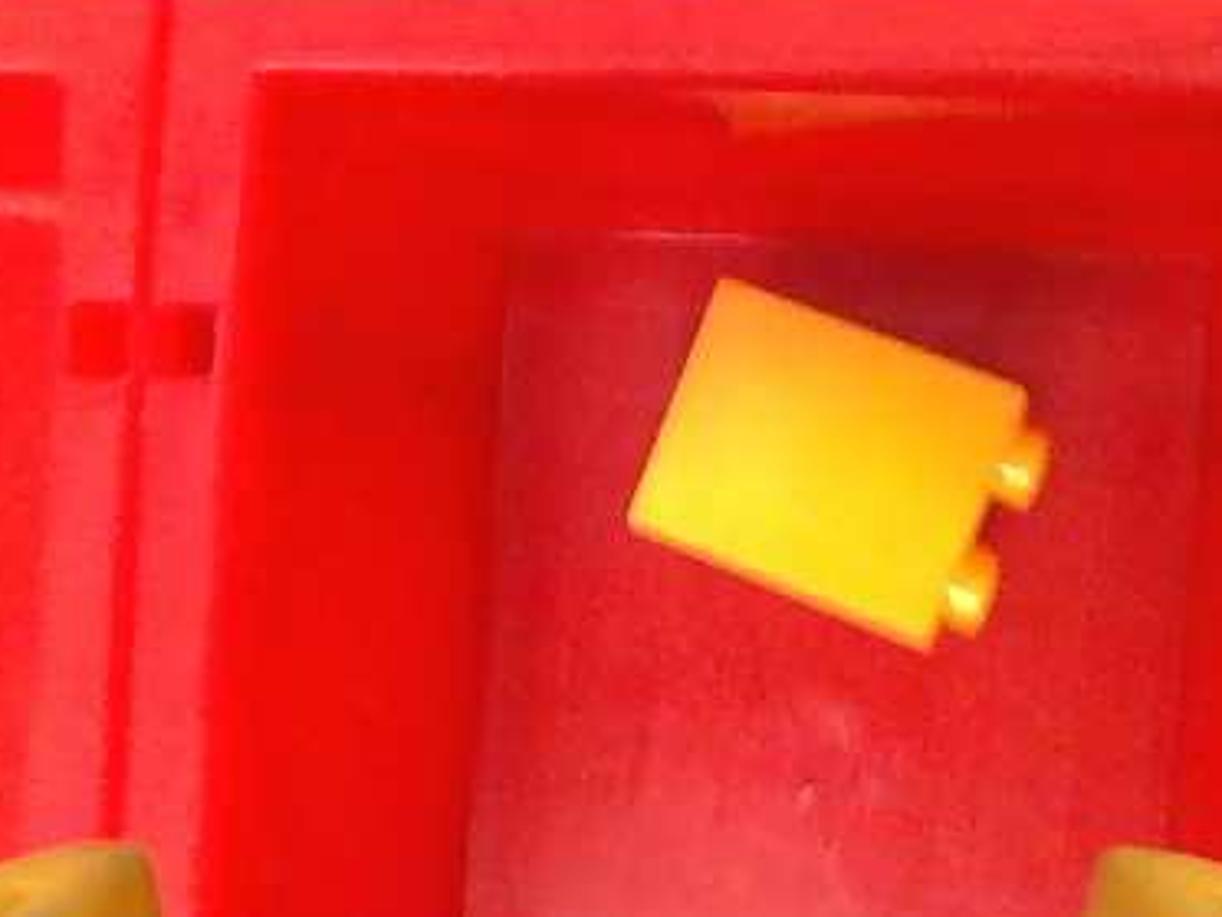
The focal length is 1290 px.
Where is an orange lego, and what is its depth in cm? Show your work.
Pixel: (829, 461)
Edge pixels: (671, 401), (980, 522)
Apparent size = √((980 - 671)² + (522 - 401)²) = 332 px
True size ≈ 3.8 cm
Distance from the camera = focal length · true size / apparent size = 1290 · 3.8 / 332 = 14.8 cm
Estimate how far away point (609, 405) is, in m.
0.187
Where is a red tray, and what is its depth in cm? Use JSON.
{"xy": [632, 889], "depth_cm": 18.6}
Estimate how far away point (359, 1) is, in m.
0.115
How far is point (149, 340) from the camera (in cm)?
11.9
